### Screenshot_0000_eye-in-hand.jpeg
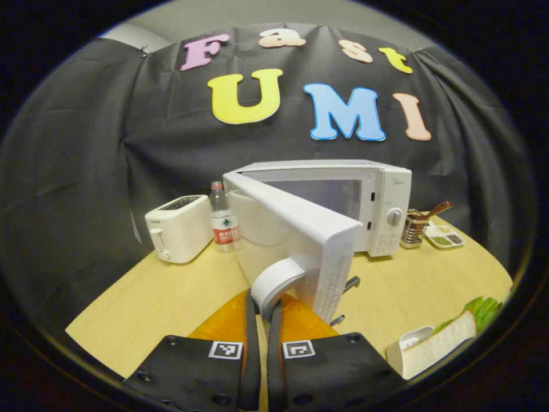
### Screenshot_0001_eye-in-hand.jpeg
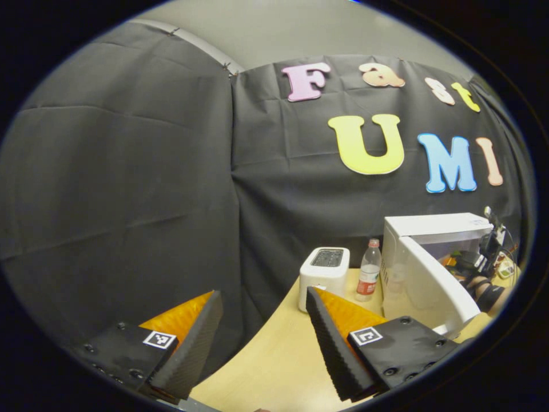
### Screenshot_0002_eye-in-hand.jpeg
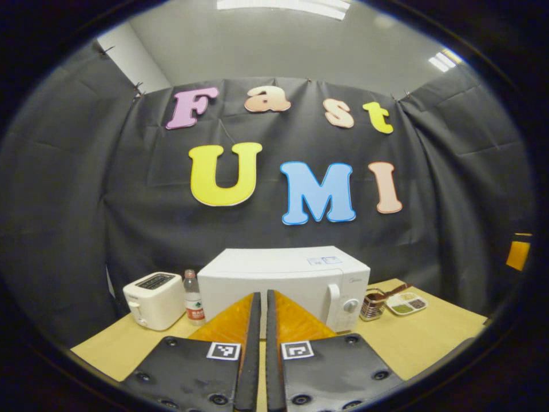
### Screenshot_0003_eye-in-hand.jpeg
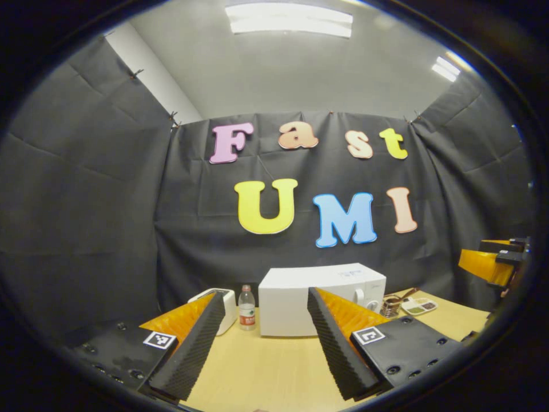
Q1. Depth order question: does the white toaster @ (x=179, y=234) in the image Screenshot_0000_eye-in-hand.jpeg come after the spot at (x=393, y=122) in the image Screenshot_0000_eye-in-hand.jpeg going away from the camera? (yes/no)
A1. No.

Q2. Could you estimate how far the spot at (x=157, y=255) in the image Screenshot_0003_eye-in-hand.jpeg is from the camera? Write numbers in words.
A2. Eighty-nine centimetres.

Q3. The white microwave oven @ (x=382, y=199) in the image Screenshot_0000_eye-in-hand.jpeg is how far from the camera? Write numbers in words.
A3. Thirty-seven centimetres.

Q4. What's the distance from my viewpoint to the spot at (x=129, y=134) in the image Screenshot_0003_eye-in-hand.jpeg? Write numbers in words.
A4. Seventy-three centimetres.

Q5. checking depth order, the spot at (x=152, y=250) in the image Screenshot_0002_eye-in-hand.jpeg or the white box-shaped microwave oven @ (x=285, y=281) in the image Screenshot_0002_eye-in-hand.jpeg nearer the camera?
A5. The white box-shaped microwave oven @ (x=285, y=281) in the image Screenshot_0002_eye-in-hand.jpeg.

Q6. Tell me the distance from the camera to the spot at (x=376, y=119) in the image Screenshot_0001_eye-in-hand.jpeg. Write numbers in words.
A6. Sixty-nine centimetres.

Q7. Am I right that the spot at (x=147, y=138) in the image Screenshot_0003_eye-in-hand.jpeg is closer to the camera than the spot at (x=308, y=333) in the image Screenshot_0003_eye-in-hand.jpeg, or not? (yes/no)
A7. No.

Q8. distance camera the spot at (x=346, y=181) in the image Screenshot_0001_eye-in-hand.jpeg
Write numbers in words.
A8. Seventy-five centimetres.

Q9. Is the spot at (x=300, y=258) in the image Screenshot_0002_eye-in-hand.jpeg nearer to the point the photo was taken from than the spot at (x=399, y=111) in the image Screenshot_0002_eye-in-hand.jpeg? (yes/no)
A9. Yes.

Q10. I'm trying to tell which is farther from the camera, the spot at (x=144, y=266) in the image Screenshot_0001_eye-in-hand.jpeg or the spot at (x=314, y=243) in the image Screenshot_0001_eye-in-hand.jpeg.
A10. The spot at (x=314, y=243) in the image Screenshot_0001_eye-in-hand.jpeg.

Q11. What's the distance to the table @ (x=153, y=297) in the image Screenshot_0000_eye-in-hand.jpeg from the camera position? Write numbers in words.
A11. Thirty-two centimetres.

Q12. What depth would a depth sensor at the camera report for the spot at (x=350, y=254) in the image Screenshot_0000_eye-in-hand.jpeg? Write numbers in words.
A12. Eleven centimetres.

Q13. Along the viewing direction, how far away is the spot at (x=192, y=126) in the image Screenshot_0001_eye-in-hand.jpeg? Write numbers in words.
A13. Sixty-six centimetres.

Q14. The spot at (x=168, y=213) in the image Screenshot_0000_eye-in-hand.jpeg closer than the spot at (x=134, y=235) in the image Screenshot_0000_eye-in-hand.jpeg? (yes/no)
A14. Yes.

